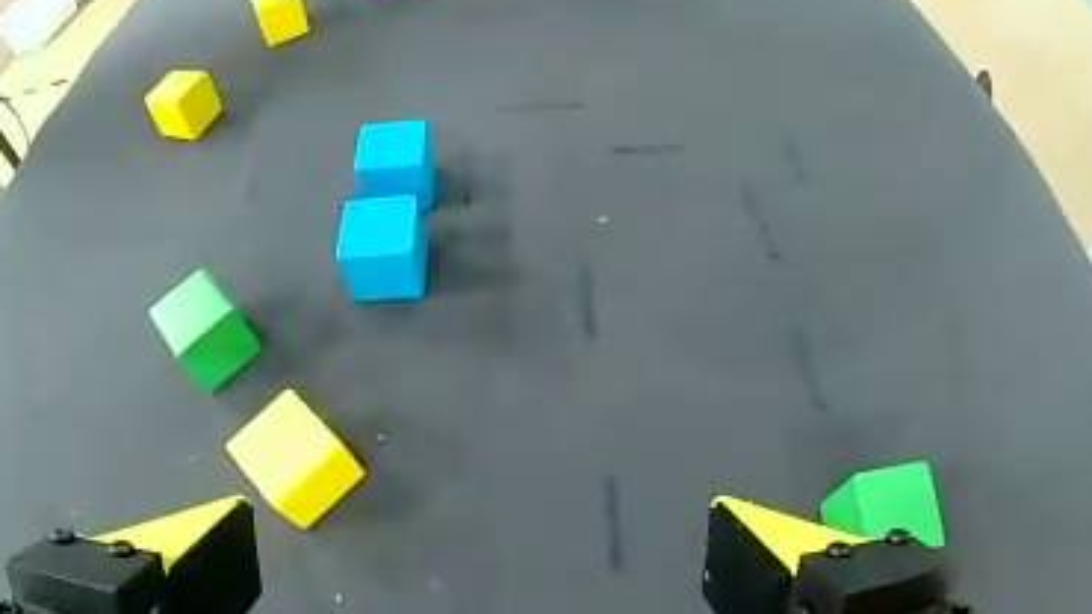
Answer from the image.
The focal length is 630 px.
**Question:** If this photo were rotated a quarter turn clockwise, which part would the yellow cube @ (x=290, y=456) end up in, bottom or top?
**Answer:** Top.

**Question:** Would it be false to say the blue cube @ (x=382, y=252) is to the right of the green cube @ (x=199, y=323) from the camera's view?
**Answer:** No.

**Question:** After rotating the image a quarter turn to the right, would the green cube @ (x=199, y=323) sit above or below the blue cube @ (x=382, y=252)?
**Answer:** Above.

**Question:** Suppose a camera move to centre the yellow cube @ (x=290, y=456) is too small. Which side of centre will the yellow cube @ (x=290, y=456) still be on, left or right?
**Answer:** Left.

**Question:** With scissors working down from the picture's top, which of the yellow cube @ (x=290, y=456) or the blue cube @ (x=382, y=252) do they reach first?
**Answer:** The blue cube.

